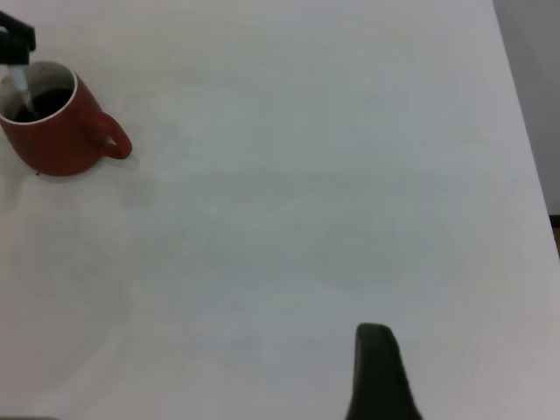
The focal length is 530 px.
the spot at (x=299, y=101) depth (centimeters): 59.8
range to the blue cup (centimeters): not in frame
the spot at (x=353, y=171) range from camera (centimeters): 55.5
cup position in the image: (x=57, y=144)
